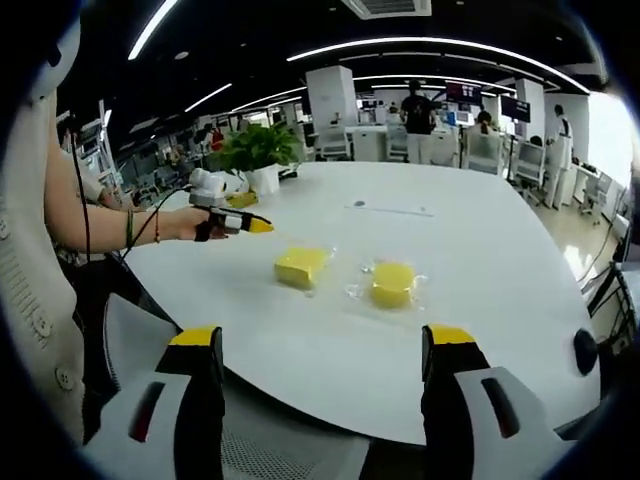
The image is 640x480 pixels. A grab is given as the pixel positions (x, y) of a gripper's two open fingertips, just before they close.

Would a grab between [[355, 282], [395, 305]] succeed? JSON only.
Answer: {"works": false, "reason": "slips"}

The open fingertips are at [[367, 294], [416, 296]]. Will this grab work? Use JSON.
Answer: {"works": true}

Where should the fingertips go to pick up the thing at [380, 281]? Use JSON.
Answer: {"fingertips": [[368, 286], [416, 288]]}

